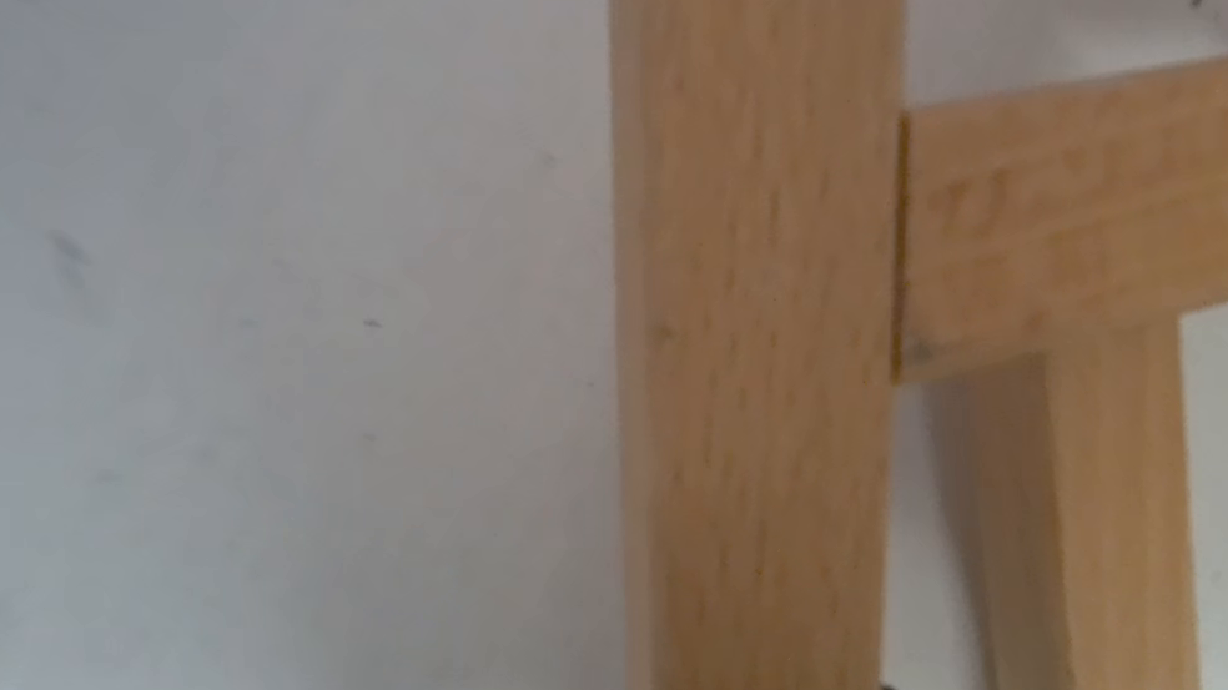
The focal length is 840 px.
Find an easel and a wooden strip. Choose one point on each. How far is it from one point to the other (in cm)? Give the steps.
Easel: pixel (851, 243), depth: about 6.4 cm
Wooden strip: pixel (1142, 196), depth: about 7.3 cm
Offset in the image plane: about 2.8 cm
Depth offset = 7.3 - 6.4 = 0.9 cm
Straight-line distance = sqrt(offset in the image plane^2 + depth offset^2) = sqrt(2.8^2 + 0.9^2) = 2.9 cm
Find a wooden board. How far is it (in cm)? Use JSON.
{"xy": [1076, 414], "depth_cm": 9.4}
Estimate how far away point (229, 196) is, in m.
0.101
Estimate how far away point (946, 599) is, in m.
0.116
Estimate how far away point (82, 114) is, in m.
0.097
